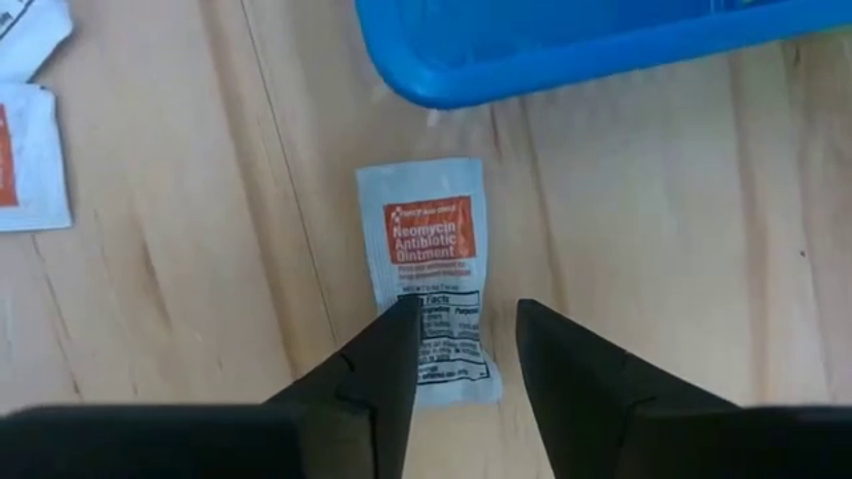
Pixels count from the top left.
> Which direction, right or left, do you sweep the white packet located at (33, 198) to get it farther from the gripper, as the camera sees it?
left
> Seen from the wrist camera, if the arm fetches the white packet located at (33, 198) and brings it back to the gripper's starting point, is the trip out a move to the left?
yes
